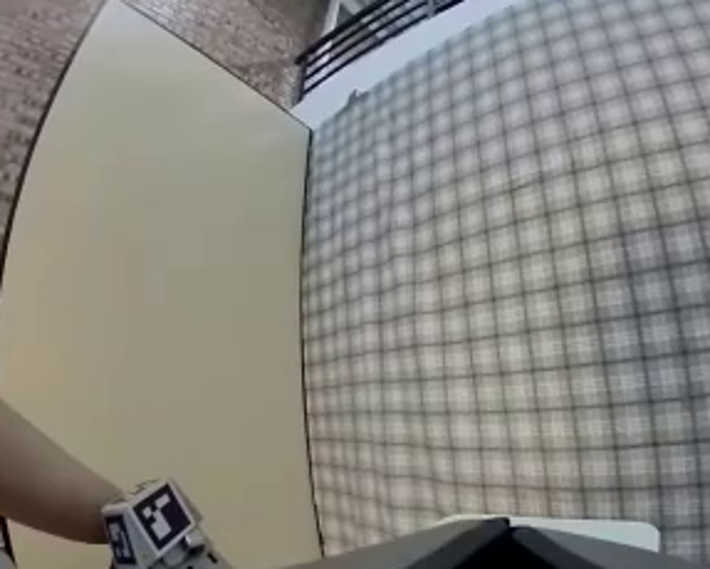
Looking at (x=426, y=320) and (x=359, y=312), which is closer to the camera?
(x=426, y=320)

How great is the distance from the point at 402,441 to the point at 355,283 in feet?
1.57

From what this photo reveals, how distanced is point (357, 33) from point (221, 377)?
9.934 ft

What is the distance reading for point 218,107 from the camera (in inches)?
50.52

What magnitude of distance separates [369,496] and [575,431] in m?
0.64

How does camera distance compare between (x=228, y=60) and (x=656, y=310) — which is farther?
(x=228, y=60)

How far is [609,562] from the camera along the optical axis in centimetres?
5.6

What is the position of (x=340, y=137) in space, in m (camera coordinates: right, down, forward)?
(-0.073, -0.526, 1.399)

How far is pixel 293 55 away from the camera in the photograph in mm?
3559

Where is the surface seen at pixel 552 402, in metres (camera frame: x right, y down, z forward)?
(0.371, 0.229, 0.629)

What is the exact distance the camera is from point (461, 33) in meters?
1.04

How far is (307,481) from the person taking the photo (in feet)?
3.99

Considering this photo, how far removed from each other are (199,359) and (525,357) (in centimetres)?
89.0

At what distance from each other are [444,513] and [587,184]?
0.82 meters

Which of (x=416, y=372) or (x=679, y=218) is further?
(x=416, y=372)

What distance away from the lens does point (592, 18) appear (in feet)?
2.39

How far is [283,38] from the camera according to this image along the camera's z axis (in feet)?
11.49

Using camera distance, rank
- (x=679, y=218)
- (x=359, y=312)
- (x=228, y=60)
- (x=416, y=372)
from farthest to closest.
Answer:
(x=228, y=60)
(x=359, y=312)
(x=416, y=372)
(x=679, y=218)

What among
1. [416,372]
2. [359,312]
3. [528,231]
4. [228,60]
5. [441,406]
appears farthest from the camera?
[228,60]

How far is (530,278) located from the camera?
0.72m

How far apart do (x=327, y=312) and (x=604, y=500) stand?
95.7 cm

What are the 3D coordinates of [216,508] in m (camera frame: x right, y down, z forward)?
(-0.434, 0.598, 1.012)

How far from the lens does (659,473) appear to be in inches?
17.57
